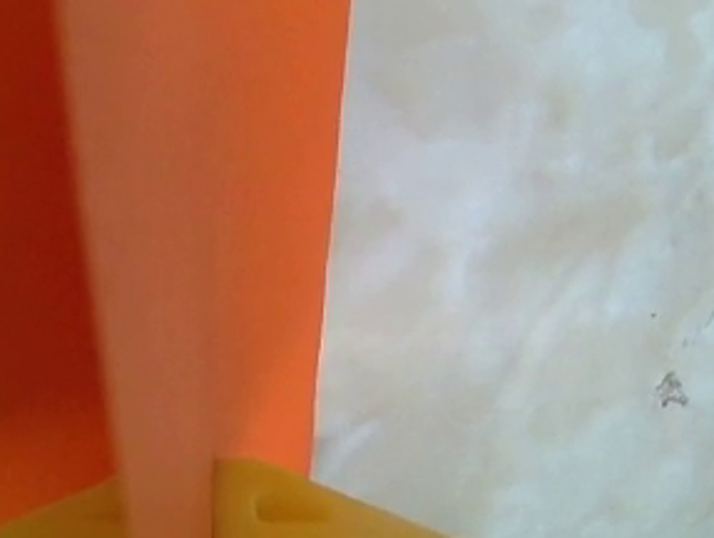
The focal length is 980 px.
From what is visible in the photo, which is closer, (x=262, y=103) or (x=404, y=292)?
(x=262, y=103)

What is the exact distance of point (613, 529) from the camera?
20.8 centimetres

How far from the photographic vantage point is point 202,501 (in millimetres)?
82

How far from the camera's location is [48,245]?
4.08 inches

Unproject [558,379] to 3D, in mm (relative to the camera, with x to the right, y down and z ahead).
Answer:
(33, 18, 176)

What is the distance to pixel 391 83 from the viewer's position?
0.126 metres

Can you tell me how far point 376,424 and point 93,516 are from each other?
78 mm

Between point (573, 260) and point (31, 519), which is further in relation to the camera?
point (573, 260)

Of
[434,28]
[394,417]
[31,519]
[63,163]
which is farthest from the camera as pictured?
[394,417]

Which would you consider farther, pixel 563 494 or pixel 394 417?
pixel 563 494

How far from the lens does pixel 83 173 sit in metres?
0.102

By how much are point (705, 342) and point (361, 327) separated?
87 mm

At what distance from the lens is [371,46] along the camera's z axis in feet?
0.397

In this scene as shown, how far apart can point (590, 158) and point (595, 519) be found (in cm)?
8.0

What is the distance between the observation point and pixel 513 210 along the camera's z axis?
5.93 inches

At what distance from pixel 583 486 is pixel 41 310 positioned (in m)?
0.122

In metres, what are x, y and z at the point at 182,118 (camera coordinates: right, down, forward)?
(-0.019, -0.017, 0.106)

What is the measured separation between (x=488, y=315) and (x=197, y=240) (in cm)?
5.9

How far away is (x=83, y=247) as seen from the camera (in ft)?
0.348

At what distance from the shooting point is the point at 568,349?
0.174m

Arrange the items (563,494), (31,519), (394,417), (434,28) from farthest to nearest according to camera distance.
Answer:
(563,494) → (394,417) → (434,28) → (31,519)

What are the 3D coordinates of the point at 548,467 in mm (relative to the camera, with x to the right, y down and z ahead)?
(33, 34, 185)
